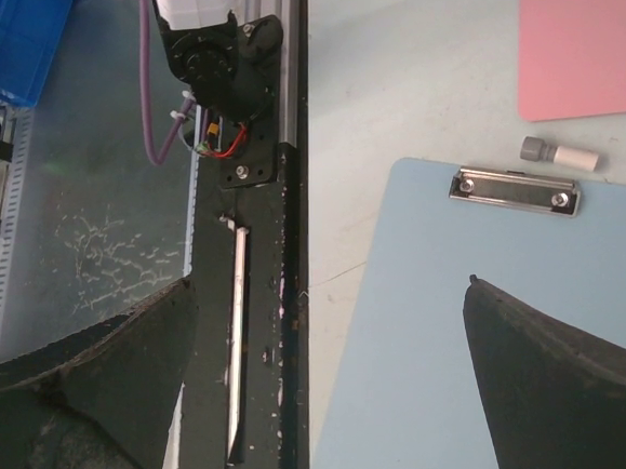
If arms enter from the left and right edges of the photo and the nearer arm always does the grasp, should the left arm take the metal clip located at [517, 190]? No
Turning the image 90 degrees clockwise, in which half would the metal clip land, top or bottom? Bottom
